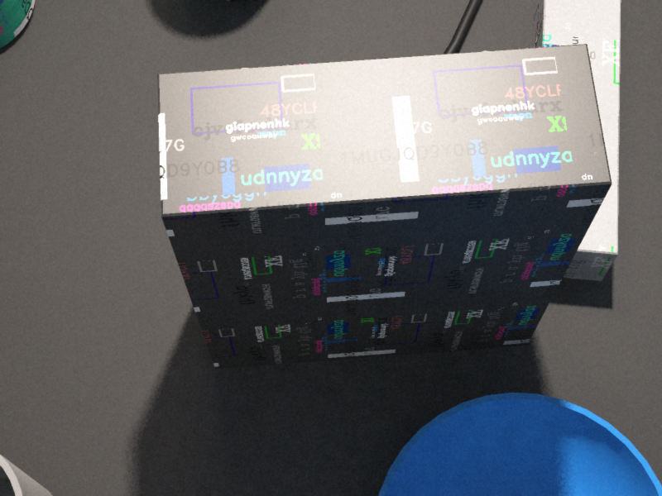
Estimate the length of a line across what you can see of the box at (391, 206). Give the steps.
Real size: about 16.7 cm
Opposite edges: (164, 222), (607, 191)
Size in pixels = sqrt((607 - 164)^2 + (222 - 191)^2) = 444 px
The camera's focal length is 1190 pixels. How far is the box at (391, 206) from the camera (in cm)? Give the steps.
Distance from the camera = focal length * real size / size in pixels = 1190 * 16.7 / 444 = 44.8 cm
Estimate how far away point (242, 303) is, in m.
0.541
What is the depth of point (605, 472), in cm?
59.7
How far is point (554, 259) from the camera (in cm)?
51.8
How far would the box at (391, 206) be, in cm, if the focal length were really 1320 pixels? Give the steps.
Distance from the camera = focal length * real size / size in pixels = 1320 * 16.7 / 444 = 49.6 cm
